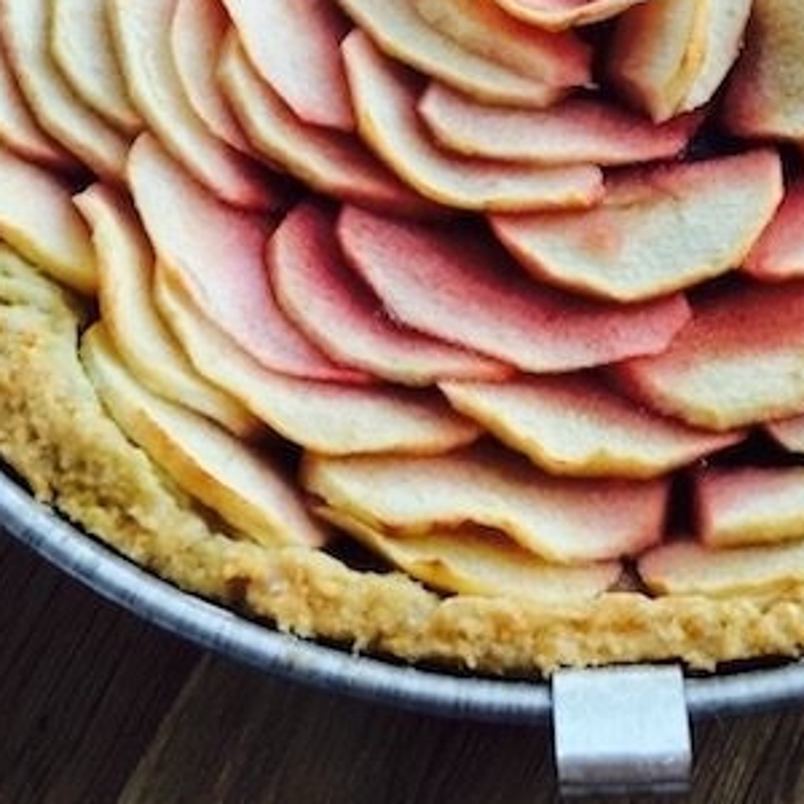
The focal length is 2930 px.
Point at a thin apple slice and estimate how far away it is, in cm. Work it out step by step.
Pixel: (494, 502)
Edges: (304, 478), (663, 523)
Span in the image = √((663 - 304)² + (523 - 478)²) = 362 px
Real span ≈ 5.2 cm
Distance from the camera = focal length × real span / span in the image = 2930 × 5.2 / 362 = 42.1 cm
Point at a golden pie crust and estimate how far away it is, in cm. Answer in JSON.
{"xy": [347, 588], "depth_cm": 40.6}
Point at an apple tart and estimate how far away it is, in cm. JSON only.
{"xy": [572, 41], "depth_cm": 44.6}
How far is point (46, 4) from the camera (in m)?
0.451
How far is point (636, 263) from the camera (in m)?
0.430
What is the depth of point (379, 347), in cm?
42.5
